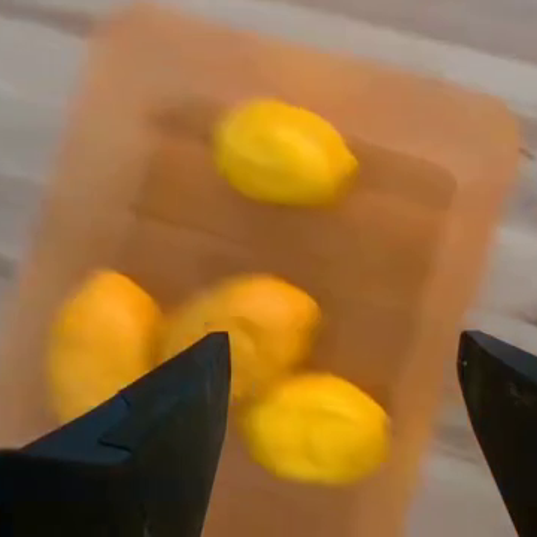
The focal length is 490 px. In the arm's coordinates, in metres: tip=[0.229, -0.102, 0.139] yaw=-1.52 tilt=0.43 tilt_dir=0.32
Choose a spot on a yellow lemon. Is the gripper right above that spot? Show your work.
Yellow lemon: pixel (285, 157)
Spot straight below the gripper: (364, 318)
Error right in the picture ≈ -0.034 m
Error up in the picture ≈ 0.075 m
Picture right, in the arm's axes = (cos(yaw), sin(yaw)) = (cos(-1.52), sin(-1.52)) = (0.051, -0.999)
Picture up, in the arm's axes = (-sin(yaw), cos(yaw)) = (0.999, 0.051)
Move = error right × picture right + error up × picture up = -0.034 × (0.051, -0.999) + 0.075 × (0.999, 0.051) = (0.073, 0.038) m
New position = tip + move = (0.229, -0.102) + (0.073, 0.038) = (0.302, -0.064) m
Distance to move = √(0.073² + 0.038²) = 0.082 m
Lined up (within 0.02 m)? 0.082 ≥ 0.02, so no
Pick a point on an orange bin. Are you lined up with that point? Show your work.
Orange bin: pixel (384, 252)
Spot straight below the gripper: (364, 318)
Error right in the picture ≈ 0.011 m
Error up in the picture ≈ 0.035 m
Picture right, in the arm's axes = (cos(yaw), sin(yaw)) = (cos(-1.52), sin(-1.52)) = (0.051, -0.999)
Picture up, in the arm's axes = (-sin(yaw), cos(yaw)) = (0.999, 0.051)
Move = error right × picture right + error up × picture up = 0.011 × (0.051, -0.999) + 0.035 × (0.999, 0.051) = (0.036, -0.009) m
New position = tip + move = (0.229, -0.102) + (0.036, -0.009) = (0.265, -0.111) m
Distance to move = √(0.036² + (-0.009)²) = 0.037 m
Lined up (within 0.02 m)? 0.037 ≥ 0.02, so no
